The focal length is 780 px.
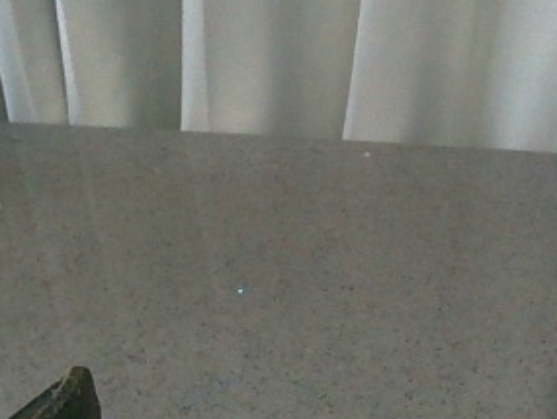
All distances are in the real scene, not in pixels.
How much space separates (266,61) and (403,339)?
13.07 inches

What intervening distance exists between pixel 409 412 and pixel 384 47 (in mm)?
355

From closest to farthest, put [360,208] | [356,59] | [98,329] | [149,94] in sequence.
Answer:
1. [98,329]
2. [360,208]
3. [356,59]
4. [149,94]

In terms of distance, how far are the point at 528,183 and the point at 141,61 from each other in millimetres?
377

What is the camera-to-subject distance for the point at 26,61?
2.460 feet

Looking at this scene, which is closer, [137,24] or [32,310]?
[32,310]

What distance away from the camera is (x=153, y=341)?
1.613 feet

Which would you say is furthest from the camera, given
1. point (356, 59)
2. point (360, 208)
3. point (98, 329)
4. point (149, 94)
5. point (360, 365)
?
point (149, 94)

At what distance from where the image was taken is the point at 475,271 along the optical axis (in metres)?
0.543

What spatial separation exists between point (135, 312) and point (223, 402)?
110 mm

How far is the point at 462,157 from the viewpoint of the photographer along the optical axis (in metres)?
0.709

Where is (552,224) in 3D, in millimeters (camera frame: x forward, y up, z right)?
(597, -12, 214)

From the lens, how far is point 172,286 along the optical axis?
0.543 m

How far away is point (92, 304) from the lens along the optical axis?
529 millimetres

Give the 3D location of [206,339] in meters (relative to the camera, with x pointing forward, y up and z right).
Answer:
(0.491, -0.082, -0.045)

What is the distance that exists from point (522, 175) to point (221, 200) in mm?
263

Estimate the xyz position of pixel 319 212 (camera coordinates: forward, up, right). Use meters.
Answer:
(0.626, -0.003, 0.034)

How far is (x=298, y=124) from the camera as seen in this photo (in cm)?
76.6

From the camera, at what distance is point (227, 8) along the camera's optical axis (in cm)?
68.3

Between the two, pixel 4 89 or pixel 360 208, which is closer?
pixel 360 208

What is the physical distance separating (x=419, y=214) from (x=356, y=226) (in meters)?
0.053

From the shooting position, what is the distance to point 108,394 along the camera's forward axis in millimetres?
450

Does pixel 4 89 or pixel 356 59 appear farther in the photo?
pixel 4 89
